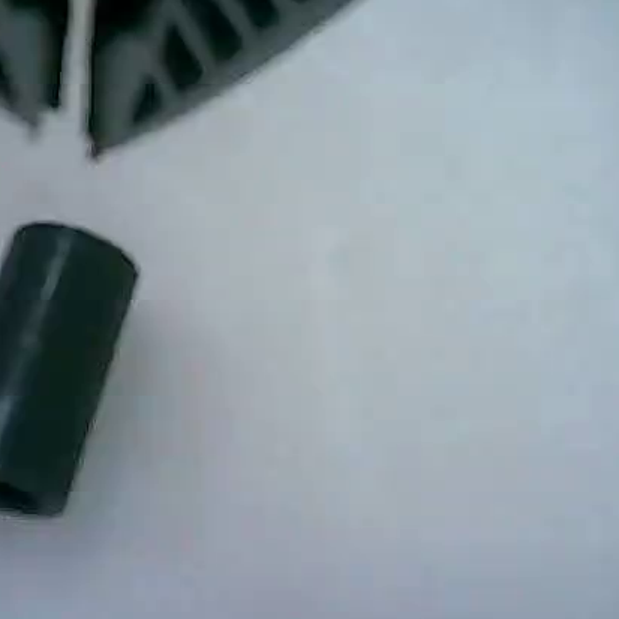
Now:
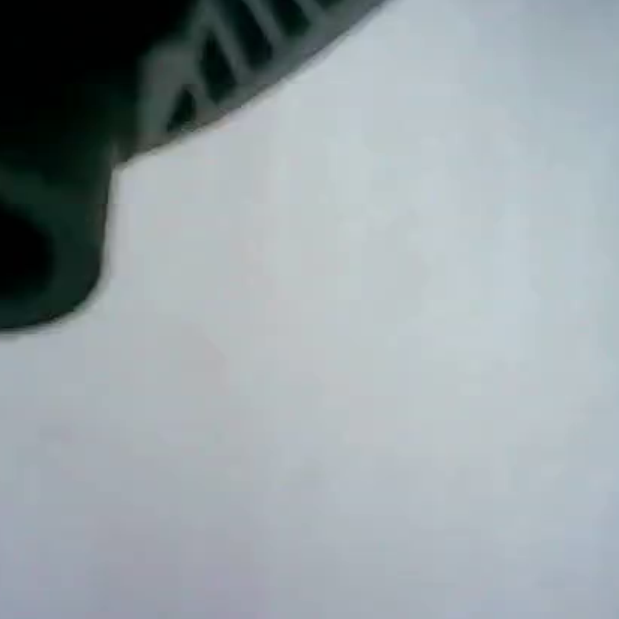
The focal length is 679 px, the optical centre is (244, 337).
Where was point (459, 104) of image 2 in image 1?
[536, 132]
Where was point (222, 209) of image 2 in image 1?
[233, 266]
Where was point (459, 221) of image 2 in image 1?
[532, 277]
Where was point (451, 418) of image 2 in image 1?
[519, 494]
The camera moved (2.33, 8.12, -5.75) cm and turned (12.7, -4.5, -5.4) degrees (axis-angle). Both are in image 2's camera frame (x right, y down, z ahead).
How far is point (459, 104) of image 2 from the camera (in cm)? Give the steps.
In image 1: (536, 132)
Lens distortion: small
Corrected for the turn = (536, 132) rotated by (-12.7, 4.5, 5.4) degrees = (601, 314)
Parallax in y = 314 - 104 = 210 px
Pixels from centre = 314 - 337 = -23 px
Depth = (focal length * move down - pixels from centre * move ahead) / parallax = (679 * 8.12 - (-23) * (-5.75)) / 210 = (5513.48 - 132.25) / 210 = 5381.23 / 210 = 25.6 cm
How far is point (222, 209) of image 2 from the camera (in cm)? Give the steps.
In image 1: (233, 266)
Lens distortion: small
Corrected for the turn = (233, 266) rotated by (-12.7, 4.5, 5.4) degrees = (286, 419)
Parallax in y = 419 - 209 = 210 px
Pixels from centre = 419 - 337 = 82 px
Depth = (focal length * move down - pixels from centre * move ahead) / parallax = (679 * 8.12 - 82 * (-5.75)) / 210 = (5513.48 - (-471.5)) / 210 = 5984.98 / 210 = 28.5 cm
